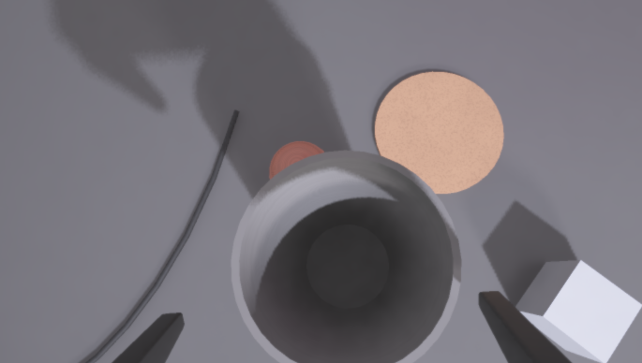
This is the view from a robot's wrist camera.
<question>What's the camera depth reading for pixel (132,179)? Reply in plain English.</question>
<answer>Estimated at 275 millimeters.</answer>
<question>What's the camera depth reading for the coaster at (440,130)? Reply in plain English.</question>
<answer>Estimated at 262 millimeters.</answer>
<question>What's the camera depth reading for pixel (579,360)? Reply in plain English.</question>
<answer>Estimated at 225 millimeters.</answer>
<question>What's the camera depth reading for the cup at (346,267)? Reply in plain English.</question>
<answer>Estimated at 245 millimeters.</answer>
